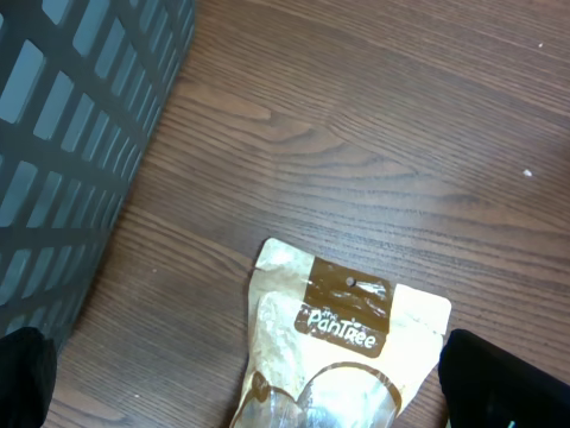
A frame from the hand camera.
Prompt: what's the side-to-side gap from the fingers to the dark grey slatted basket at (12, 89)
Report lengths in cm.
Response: Left by 7.1cm.

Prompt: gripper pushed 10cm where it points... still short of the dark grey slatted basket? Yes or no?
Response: No.

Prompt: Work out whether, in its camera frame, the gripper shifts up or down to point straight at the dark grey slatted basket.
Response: Up.

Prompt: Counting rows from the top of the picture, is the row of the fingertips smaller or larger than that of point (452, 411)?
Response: Smaller.

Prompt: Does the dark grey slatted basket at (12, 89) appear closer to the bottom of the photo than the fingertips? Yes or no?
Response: No.

